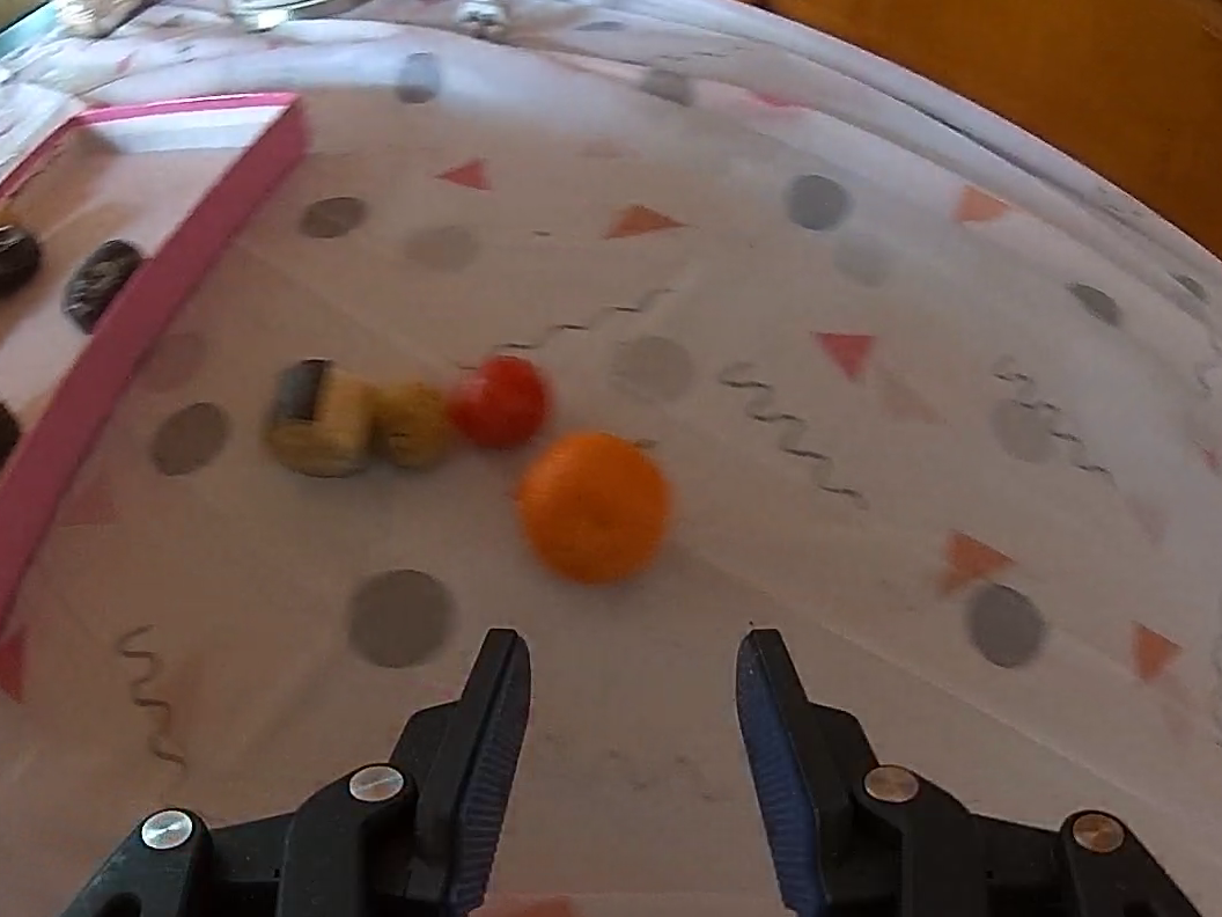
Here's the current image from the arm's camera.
**Question:** depth from camera for the small red tomato-like fruit at (501, 401)
(A) 344 millimetres
(B) 212 millimetres
(C) 903 millimetres
(D) 557 millimetres
**Answer:** B

**Question:** Which is closer to the camera if you compare the pink tray at (185, 283) and the orange at (594, 508)?
(A) the orange
(B) the pink tray
**Answer:** A

**Question:** Need to know the nearer one: the cloth-covered tabletop at (880, 300) or the dark-and-tan block at (316, 418).
(A) the cloth-covered tabletop
(B) the dark-and-tan block
**Answer:** B

